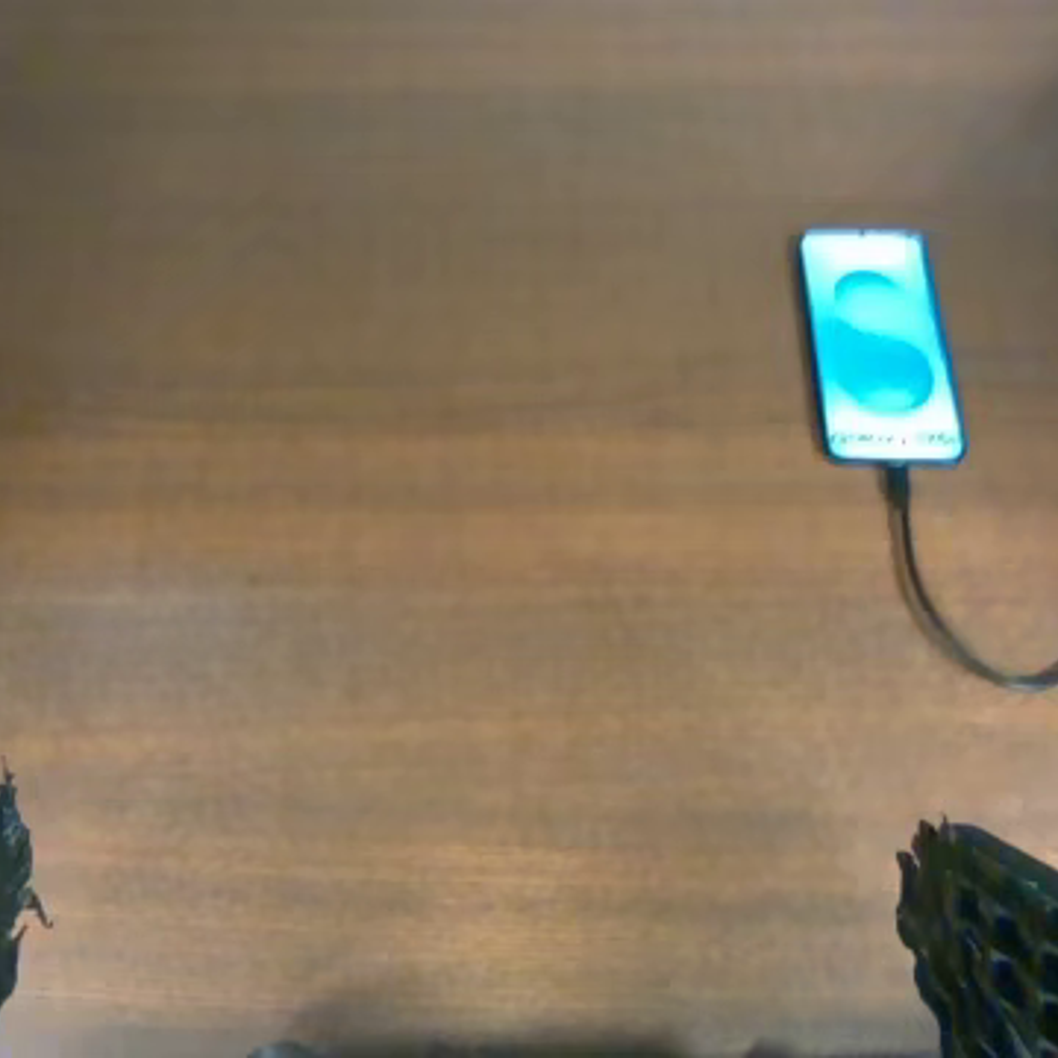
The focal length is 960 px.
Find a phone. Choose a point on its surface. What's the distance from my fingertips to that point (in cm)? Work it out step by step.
Where the fingertips would meet: at (475, 868), depth: about 9.5 cm
Phone: at (889, 421), depth: about 52.7 cm
Ahead = object depth - fingertip depth = 52.7 - 9.5 = 43.2 cm
Right of the fingertips: about 22.5 cm
Down from the fingertips: about -9.4 cm
Straight-line distance = sqrt(ahead^2 + right^2 + down^2) = sqrt(43.2^2 + 22.5^2 + (-9.4)^2) = 49.6 cm
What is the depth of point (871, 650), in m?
0.477
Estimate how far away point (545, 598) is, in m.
0.489
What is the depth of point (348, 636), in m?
0.481
